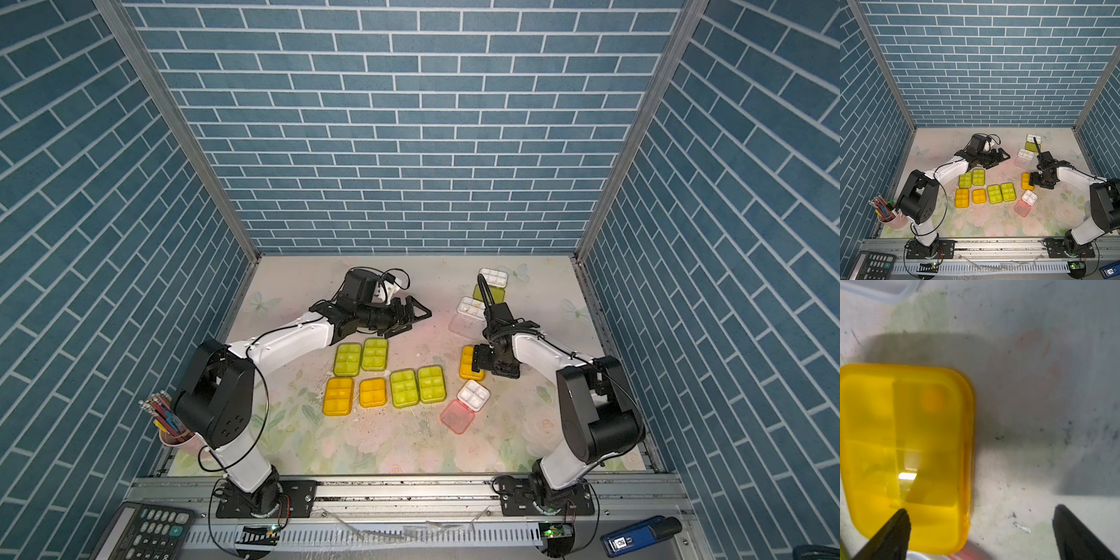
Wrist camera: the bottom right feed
tool tip to the closed orange pillbox @ x=899, y=437:
2.1 inches
